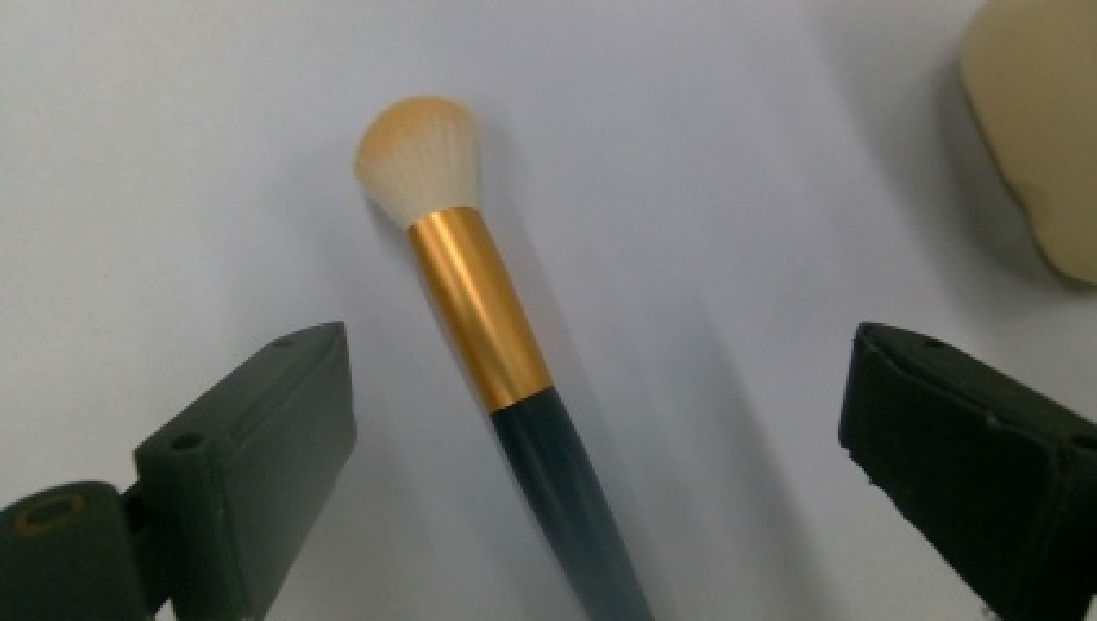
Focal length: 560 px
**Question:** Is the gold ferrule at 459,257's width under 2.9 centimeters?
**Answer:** Yes

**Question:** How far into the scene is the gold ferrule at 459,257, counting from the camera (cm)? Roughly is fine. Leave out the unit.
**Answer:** 13

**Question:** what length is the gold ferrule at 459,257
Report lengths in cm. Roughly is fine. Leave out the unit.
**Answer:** 5

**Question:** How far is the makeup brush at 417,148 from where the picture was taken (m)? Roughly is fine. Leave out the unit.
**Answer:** 0.13

